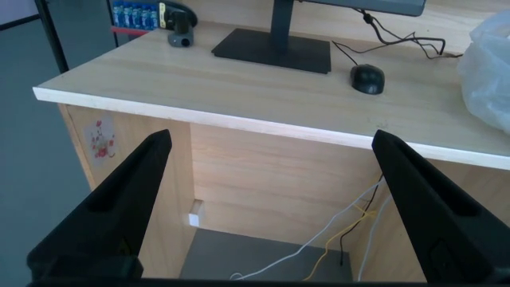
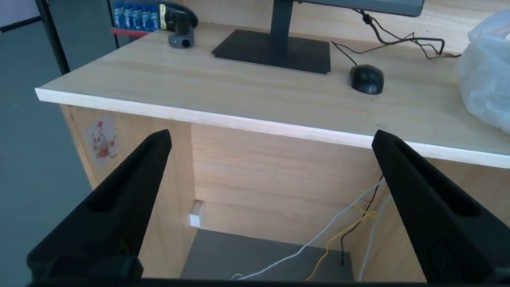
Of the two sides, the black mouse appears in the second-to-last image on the right.
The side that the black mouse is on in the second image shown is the right.
